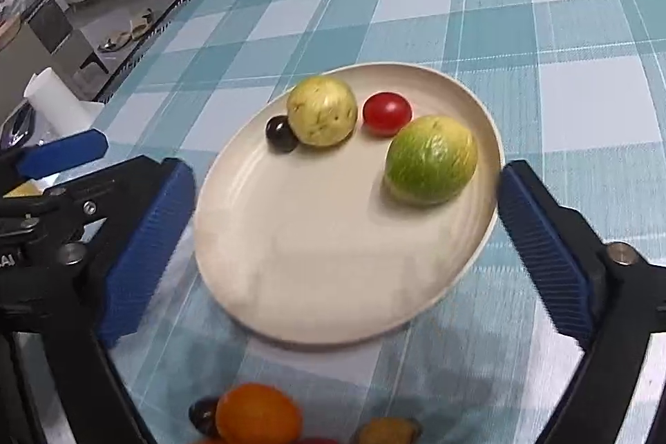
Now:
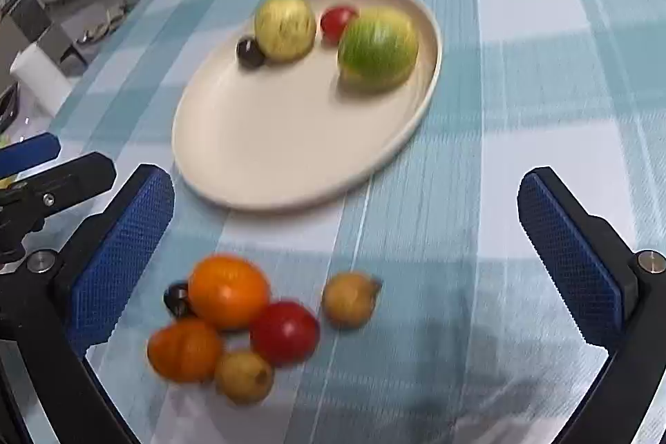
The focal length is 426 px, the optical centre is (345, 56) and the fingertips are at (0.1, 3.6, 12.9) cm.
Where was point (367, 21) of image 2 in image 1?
[421, 131]
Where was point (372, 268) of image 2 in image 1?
[410, 409]
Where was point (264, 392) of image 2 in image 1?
out of view
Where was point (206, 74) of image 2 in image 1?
[232, 154]
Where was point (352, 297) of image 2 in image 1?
[390, 443]
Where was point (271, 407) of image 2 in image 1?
out of view
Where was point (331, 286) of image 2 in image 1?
[368, 430]
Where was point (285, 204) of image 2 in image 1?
[318, 343]
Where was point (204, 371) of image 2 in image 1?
out of view
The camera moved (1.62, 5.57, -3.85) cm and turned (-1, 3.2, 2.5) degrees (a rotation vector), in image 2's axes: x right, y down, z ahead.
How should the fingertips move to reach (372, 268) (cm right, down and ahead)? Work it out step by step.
Same point in image 1: (410, 409)
Lens distortion: too large to triangulate
Estimated depth ≈ 18.9 cm
Right of the camera ≈ 1.3 cm
Down from the camera ≈ 10.4 cm
Offset = (right, down, depth) − fingertips = (1.3, 10.4, 18.9) − (0.1, 3.6, 12.9) = (1.2, 6.8, 6.0) cm
If I closed now, would that point be between the fingertips? no
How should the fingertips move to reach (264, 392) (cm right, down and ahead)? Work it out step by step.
Same point in image 1: out of view, so can't triangulate
Estimated depth ≈ 14.4 cm
Right of the camera ≈ -3.6 cm
Down from the camera ≈ 15.1 cm
Offset = (right, down, depth) − fingertips = (-3.6, 15.1, 14.4) − (0.1, 3.6, 12.9) = (-3.7, 11.5, 1.5) cm
If I closed now, would that point be between the fingertips? no
